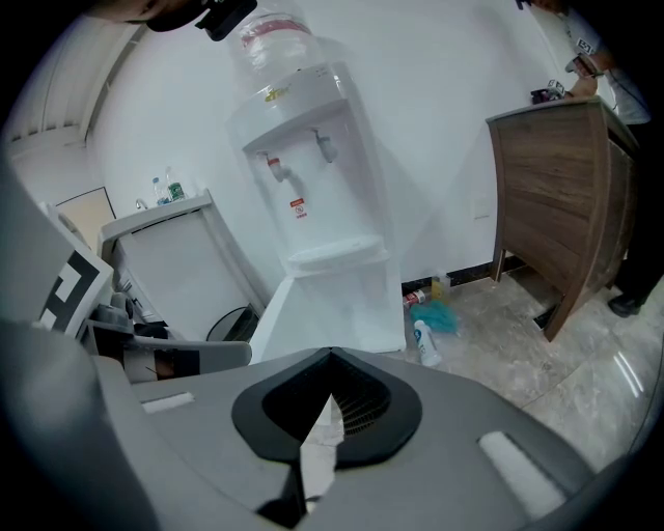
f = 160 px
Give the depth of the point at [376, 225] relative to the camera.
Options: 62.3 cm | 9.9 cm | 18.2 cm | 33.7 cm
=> 33.7 cm
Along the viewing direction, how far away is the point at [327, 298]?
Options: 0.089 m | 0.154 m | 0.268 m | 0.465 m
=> 0.465 m
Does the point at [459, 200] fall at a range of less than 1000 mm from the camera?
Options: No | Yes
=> Yes
